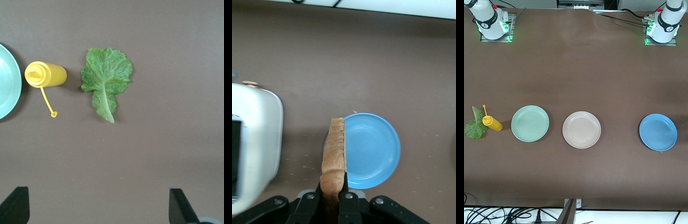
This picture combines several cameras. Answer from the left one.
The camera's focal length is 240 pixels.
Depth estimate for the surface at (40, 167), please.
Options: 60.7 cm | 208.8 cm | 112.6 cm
60.7 cm
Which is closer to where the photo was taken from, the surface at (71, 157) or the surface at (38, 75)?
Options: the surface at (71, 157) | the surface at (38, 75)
the surface at (38, 75)
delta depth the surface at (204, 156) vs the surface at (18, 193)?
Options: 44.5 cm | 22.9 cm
44.5 cm
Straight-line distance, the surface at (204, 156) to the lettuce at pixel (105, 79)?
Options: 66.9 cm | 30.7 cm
30.7 cm
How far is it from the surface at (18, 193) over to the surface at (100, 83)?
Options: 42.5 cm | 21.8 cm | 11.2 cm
42.5 cm
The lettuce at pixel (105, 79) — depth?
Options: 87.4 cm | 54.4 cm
54.4 cm
